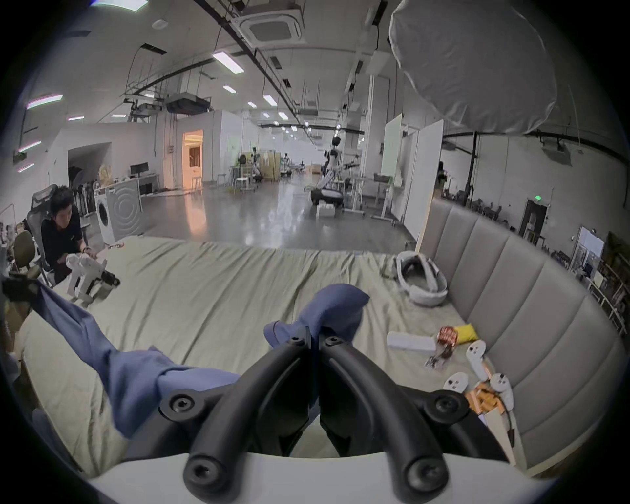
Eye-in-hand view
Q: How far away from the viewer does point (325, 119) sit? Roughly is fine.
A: 5.9m
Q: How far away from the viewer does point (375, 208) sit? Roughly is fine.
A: 4.2m
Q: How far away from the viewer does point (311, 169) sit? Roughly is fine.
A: 6.0m
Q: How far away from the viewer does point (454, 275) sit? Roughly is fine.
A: 0.6m
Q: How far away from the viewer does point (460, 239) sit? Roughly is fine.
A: 0.6m
